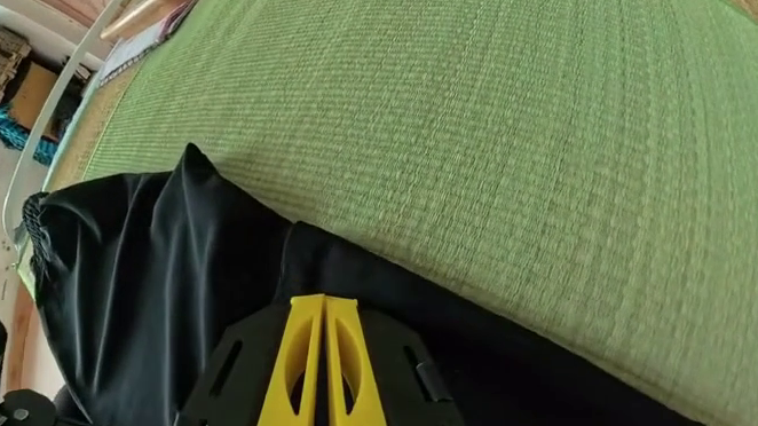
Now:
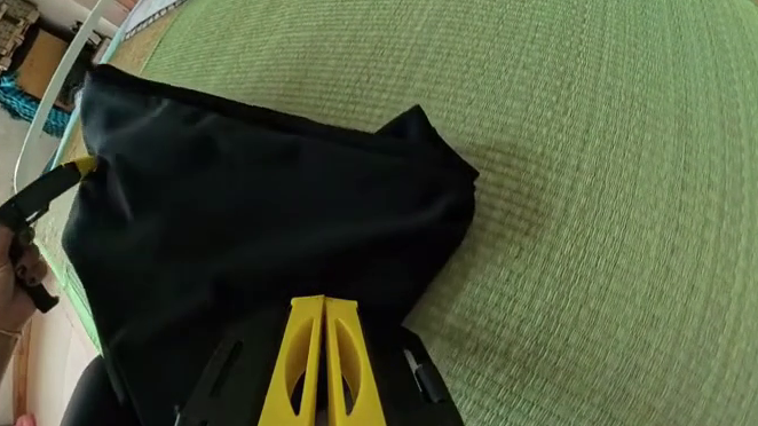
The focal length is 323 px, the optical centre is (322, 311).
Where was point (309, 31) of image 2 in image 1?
[228, 91]
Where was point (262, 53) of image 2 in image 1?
[193, 112]
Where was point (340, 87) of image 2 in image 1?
[242, 146]
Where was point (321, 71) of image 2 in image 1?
[231, 131]
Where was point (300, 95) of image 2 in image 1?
[214, 154]
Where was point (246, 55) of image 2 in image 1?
[182, 114]
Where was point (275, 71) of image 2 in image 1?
[199, 131]
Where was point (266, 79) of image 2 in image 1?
[192, 138]
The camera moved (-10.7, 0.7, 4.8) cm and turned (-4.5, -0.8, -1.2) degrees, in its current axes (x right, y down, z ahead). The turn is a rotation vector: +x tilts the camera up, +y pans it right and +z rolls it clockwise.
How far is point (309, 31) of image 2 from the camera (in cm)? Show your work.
In image 1: (228, 91)
Lens distortion: too large to triangulate
Estimated depth ≈ 32.1 cm
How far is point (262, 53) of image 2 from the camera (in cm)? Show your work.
In image 1: (193, 112)
Lens distortion: too large to triangulate
Estimated depth ≈ 35.7 cm
